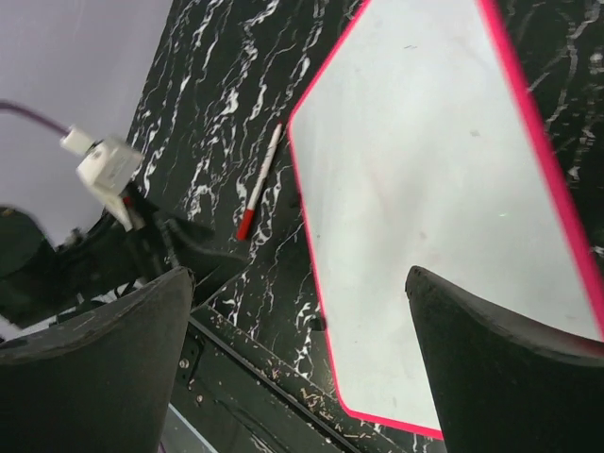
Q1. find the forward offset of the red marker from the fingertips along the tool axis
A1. 0.248 metres

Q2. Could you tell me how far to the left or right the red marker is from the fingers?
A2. left by 0.082 metres

